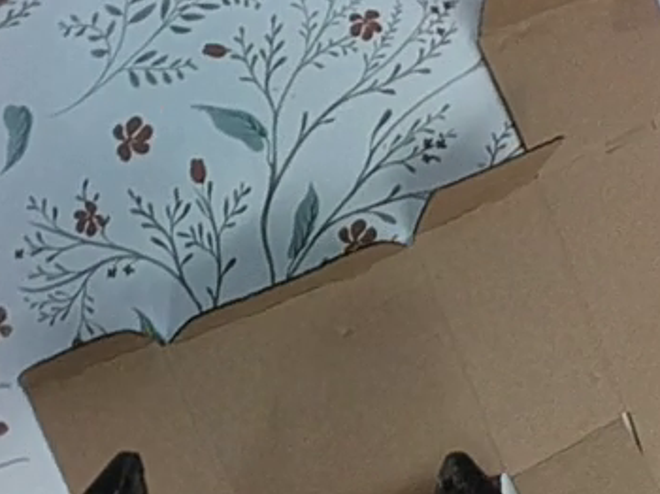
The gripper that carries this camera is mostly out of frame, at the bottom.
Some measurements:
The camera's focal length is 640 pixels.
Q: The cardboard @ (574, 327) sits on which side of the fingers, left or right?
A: Right.
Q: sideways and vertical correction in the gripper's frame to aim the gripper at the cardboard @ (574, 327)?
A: Right by 0.114 m, then down by 0.076 m.
